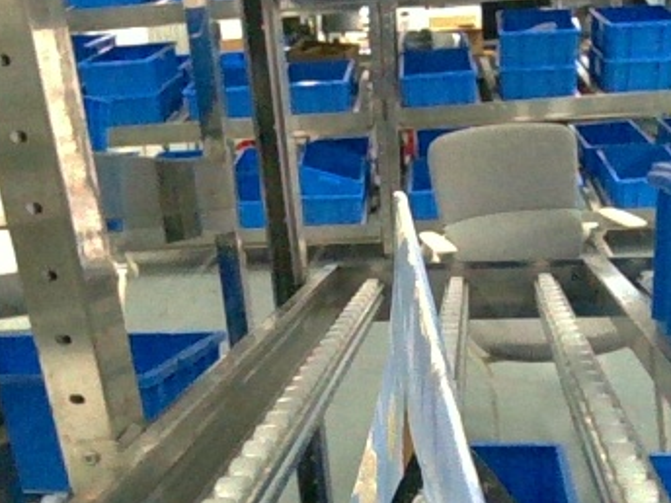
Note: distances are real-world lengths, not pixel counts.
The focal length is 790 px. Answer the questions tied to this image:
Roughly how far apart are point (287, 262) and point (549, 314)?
38.1 centimetres

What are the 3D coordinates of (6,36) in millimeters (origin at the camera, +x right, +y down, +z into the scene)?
(-207, -136, 513)

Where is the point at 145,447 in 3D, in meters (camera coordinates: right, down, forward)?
(-0.148, 0.154, 0.613)

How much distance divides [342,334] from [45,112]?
569 mm

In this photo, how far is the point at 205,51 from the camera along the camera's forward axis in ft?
3.684

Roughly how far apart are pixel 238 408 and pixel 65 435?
0.217m

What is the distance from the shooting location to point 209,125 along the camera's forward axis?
1165 millimetres

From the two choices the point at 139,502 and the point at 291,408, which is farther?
the point at 291,408

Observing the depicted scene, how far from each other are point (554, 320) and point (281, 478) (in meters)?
0.489

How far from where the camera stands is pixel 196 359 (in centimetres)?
120.3

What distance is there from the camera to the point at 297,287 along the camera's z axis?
46.23 inches

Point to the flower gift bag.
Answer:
[424, 369]

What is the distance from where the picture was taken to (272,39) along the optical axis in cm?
107.9

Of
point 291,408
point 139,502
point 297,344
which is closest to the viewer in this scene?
point 139,502

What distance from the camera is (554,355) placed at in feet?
3.093

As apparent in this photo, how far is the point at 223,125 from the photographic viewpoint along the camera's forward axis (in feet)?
3.811

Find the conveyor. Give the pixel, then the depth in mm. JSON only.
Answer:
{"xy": [283, 418], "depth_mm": 744}

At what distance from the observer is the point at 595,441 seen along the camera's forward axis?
650 millimetres
